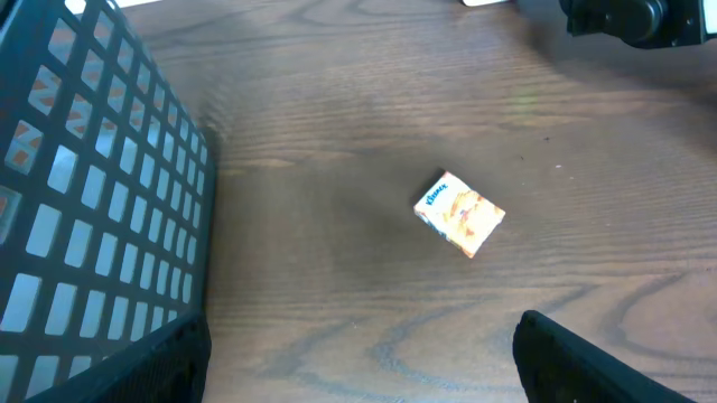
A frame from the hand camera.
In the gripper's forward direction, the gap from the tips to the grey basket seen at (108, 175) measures 15cm.
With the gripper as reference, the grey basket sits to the left.
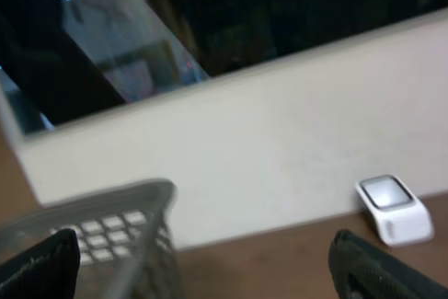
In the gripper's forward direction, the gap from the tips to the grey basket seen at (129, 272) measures 9cm.
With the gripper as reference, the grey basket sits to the left.
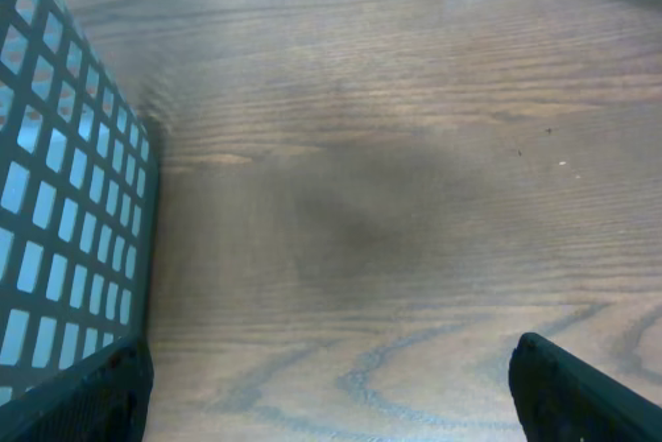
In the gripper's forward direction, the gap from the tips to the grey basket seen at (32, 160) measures 15cm.
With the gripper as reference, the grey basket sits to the left.
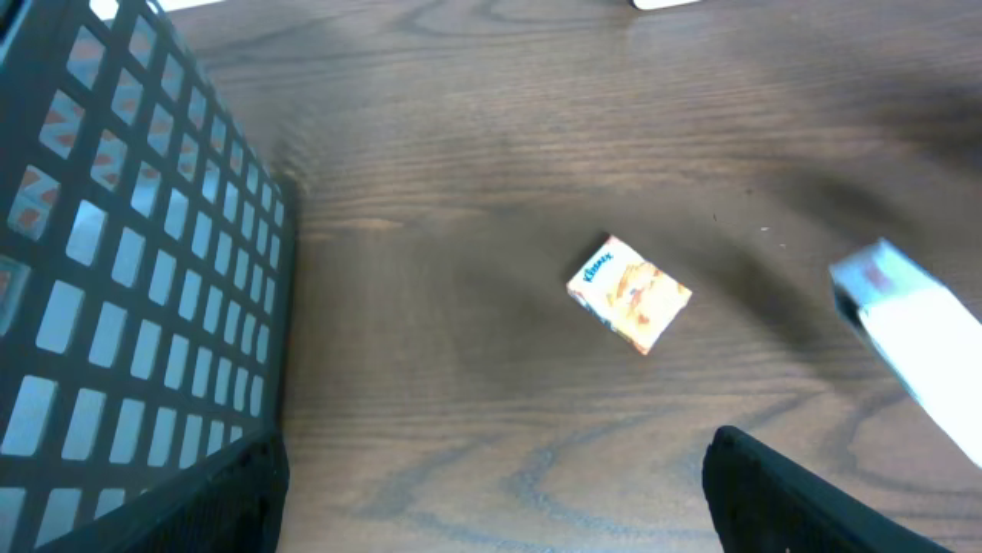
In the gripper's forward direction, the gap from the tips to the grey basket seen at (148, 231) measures 15cm.
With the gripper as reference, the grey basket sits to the left.
